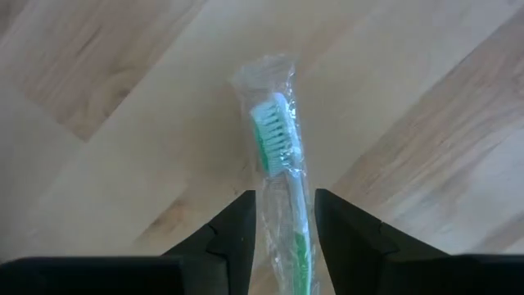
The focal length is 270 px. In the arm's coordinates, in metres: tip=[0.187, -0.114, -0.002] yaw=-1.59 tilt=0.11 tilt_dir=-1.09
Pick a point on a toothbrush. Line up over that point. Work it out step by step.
Toothbrush: at (279, 144)
Where the gripper would land: (286, 192)
Offset right in the picture ≈ -0.003 m
Offset up in the picture ≈ 0.022 m
Picture right, in the arm's axes = (cos(yaw), sin(yaw)) = (cos(-1.59), sin(-1.59)) = (-0.019, -1.000)
Picture up, in the arm's axes = (-sin(yaw), cos(yaw)) = (1.000, -0.019)
Move = offset right × picture right + offset up × picture up = -0.003 × (-0.019, -1.000) + 0.022 × (1.000, -0.019) = (0.022, 0.003) m
Goal = tip + move = (0.187, -0.114) + (0.022, 0.003) = (0.209, -0.111) m
Length of the move = √(0.022² + 0.003²) = 0.022 m
Already lined up (within 0.02 m)? 0.022 ≥ 0.02, so no
